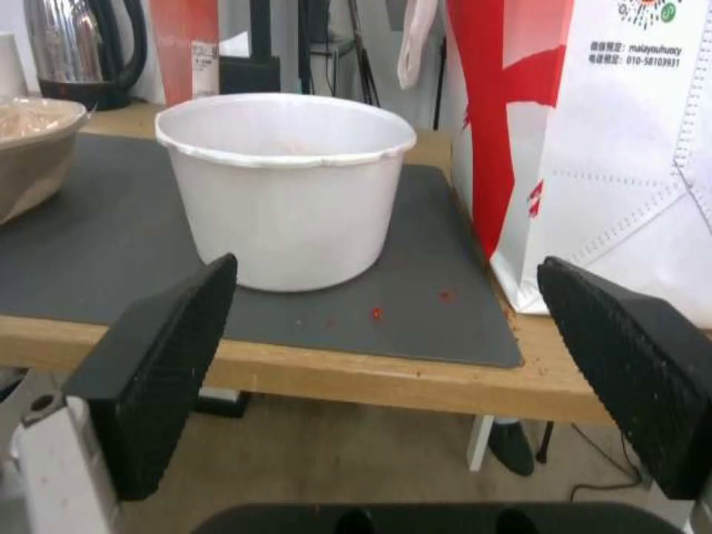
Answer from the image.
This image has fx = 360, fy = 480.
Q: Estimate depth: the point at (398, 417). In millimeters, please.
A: Roughly 1291 mm from the viewpoint.
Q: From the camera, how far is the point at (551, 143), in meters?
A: 0.269 m from the camera.
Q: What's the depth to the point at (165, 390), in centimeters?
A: 7.8 cm or so.
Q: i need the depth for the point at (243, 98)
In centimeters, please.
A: That's 42.0 cm.
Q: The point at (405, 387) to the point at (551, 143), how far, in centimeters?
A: I get 17.5 cm.
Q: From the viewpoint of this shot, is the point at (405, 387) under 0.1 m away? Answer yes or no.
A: No
